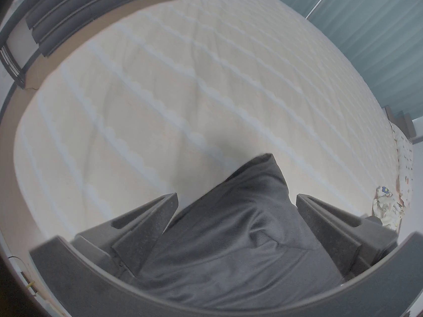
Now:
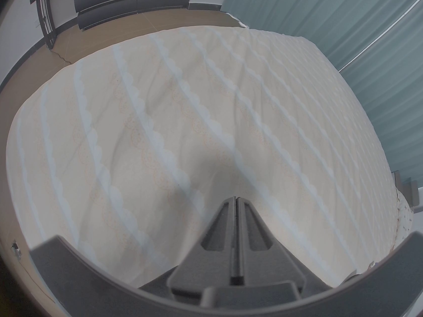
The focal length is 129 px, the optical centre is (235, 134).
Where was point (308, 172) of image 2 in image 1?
[272, 89]
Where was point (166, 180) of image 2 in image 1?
[147, 109]
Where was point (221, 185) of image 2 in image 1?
[190, 103]
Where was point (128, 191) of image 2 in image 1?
[119, 125]
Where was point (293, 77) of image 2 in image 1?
[247, 23]
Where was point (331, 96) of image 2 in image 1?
[292, 35]
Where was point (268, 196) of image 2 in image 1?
[235, 108]
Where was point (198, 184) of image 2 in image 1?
[172, 106]
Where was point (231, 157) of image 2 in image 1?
[195, 83]
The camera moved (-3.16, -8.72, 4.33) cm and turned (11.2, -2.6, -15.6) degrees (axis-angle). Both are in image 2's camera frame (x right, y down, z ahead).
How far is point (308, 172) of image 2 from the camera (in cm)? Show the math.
In image 1: (272, 89)
Lens distortion: too large to triangulate
Depth ~ 21.5 cm
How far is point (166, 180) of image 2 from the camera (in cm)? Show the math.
In image 1: (147, 109)
Lens distortion: too large to triangulate
Depth ~ 13.1 cm
